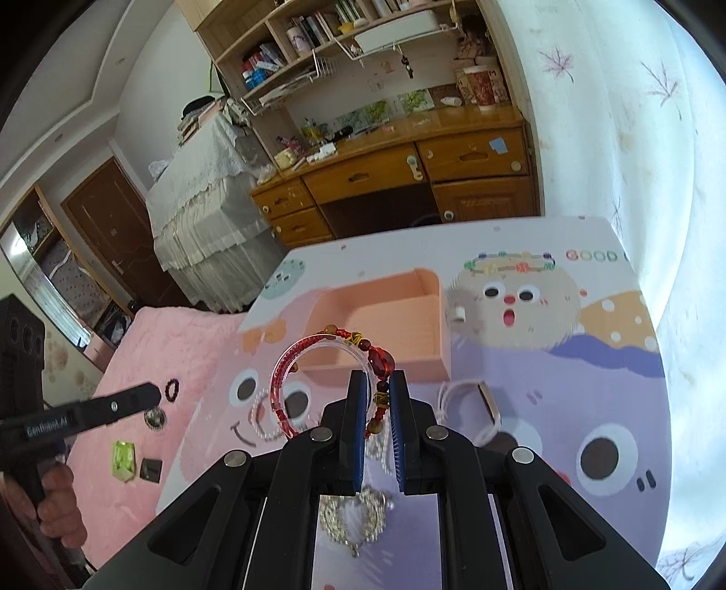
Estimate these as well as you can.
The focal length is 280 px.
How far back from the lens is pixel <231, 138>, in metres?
1.064 m
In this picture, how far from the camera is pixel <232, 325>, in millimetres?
773 mm
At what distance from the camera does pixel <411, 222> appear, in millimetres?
1379 mm
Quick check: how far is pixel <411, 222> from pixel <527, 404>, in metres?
1.276 m
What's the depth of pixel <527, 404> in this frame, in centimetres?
22.7 cm
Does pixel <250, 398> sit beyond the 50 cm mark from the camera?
no
